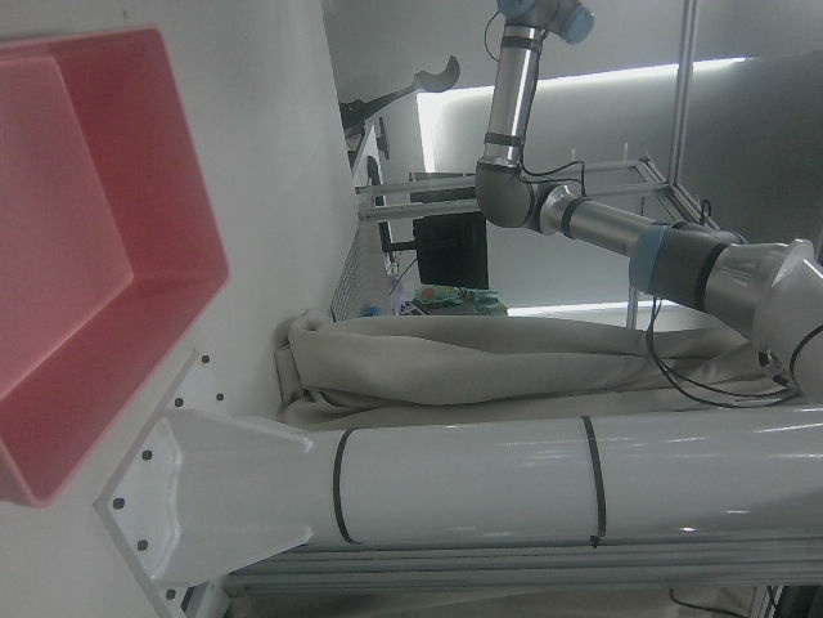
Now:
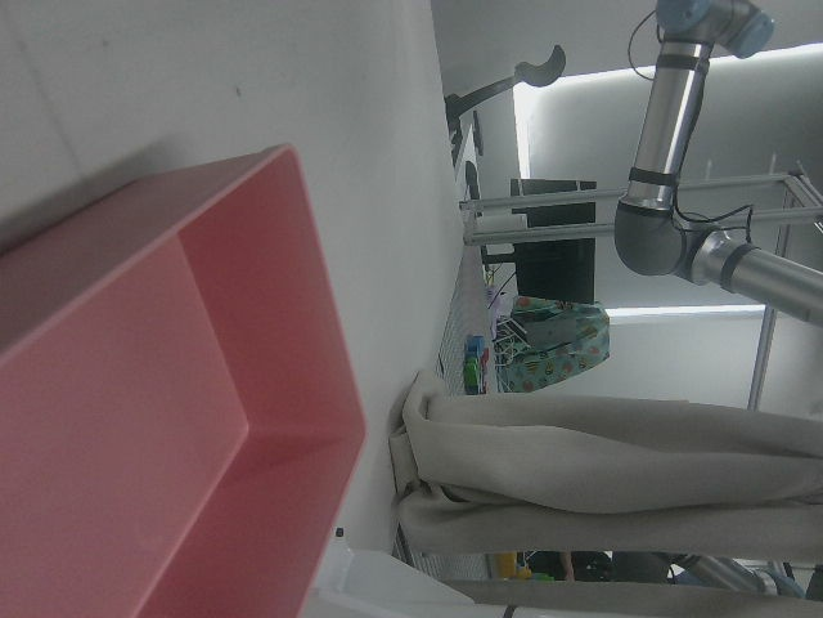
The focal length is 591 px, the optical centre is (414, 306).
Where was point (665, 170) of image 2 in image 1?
[512, 133]
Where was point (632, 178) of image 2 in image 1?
[486, 141]
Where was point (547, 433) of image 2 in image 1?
[410, 341]
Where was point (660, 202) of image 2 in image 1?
[510, 160]
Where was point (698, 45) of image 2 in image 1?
[532, 29]
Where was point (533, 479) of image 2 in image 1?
[397, 377]
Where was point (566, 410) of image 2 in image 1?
[428, 326]
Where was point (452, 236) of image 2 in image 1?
[345, 207]
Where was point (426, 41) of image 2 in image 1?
[314, 28]
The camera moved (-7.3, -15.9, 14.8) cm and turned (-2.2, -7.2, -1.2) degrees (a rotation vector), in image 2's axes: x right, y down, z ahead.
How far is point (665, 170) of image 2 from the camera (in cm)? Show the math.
In image 1: (512, 133)
Lens distortion: small
With the camera's turn undone = (512, 133) rotated by (2.2, 7.2, 1.2) degrees = (596, 105)
Disparity in x = 596 - 665 = -69 px
Pixels from centre = 596 - 414 = 182 px
Depth = (focal length · move right - pixels from centre · move ahead) / disparity = (591 · (-7.3) - 182 · 14.8) / (-69) = (-4314.3 - 2693.6) / (-69) = -7007.9 / (-69) = 101.6 cm
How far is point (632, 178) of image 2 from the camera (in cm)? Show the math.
In image 1: (486, 141)
Lens distortion: small
With the camera's turn undone = (486, 141) rotated by (2.2, 7.2, 1.2) degrees = (568, 114)
Disparity in x = 568 - 632 = -64 px
Pixels from centre = 568 - 414 = 154 px
Depth = (focal length · move right - pixels from centre · move ahead) / disparity = (591 · (-7.3) - 154 · 14.8) / (-64) = (-4314.3 - 2279.2) / (-64) = -6593.5 / (-64) = 103.0 cm
